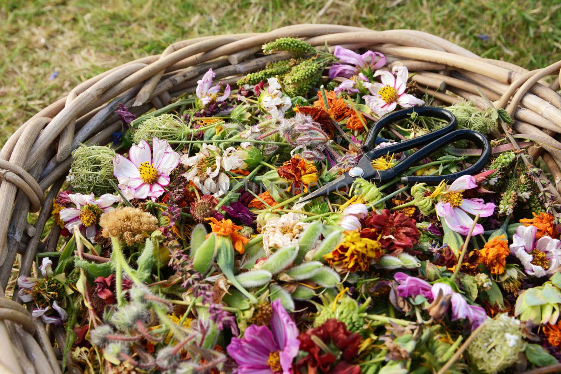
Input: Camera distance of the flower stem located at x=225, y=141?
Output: 51.6 centimetres
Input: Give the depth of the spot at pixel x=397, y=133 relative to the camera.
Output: 56.3 centimetres
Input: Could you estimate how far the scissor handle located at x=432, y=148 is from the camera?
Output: 52.9 centimetres
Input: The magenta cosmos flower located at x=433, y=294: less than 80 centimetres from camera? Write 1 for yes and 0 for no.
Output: 1
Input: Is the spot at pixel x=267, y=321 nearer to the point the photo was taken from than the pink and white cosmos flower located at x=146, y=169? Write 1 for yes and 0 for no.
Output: 1
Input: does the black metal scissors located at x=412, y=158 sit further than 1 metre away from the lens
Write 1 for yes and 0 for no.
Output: 0
